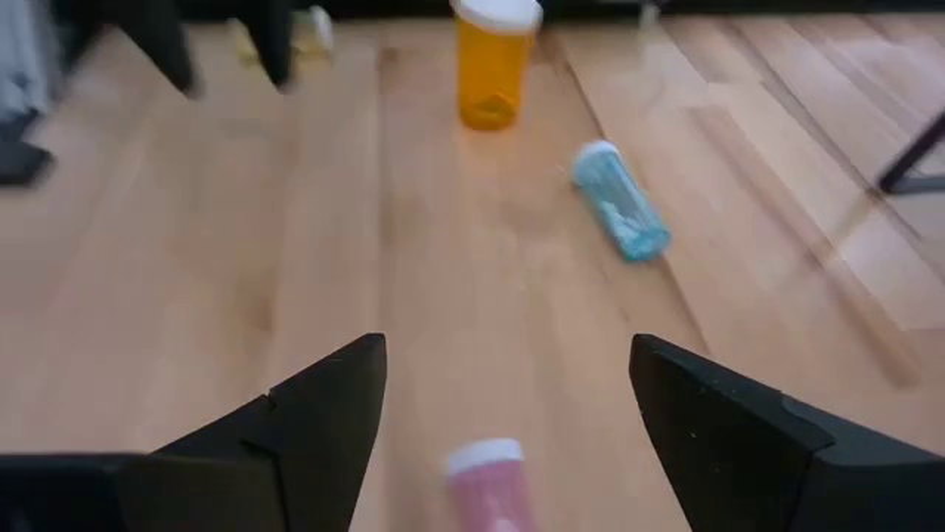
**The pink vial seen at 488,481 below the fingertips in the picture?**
Yes.

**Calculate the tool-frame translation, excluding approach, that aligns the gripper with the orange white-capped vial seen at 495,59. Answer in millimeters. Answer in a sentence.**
The sideways and vertical offset from the gripper's axis to the orange white-capped vial seen at 495,59 is 3 millimeters right and 71 millimeters up.

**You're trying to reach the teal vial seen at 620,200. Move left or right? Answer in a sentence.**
In the photo, the teal vial seen at 620,200 is found to the right of the gripper.

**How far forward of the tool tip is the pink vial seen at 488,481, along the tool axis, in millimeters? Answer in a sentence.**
The gripper's remaining advance to be level with the pink vial seen at 488,481 is 23 millimeters.

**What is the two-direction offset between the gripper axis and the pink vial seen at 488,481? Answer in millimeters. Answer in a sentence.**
The alignment correction needed for the pink vial seen at 488,481 in the gripper's frame is 5 millimeters left and 61 millimeters down.

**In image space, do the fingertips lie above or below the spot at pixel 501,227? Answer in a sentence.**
In the picture, the fingertips are below the spot at pixel 501,227.

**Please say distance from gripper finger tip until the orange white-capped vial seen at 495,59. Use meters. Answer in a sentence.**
The gap from the gripper tips to the orange white-capped vial seen at 495,59 is around 0.20 meters.

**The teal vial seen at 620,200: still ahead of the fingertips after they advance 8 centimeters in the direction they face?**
Yes.

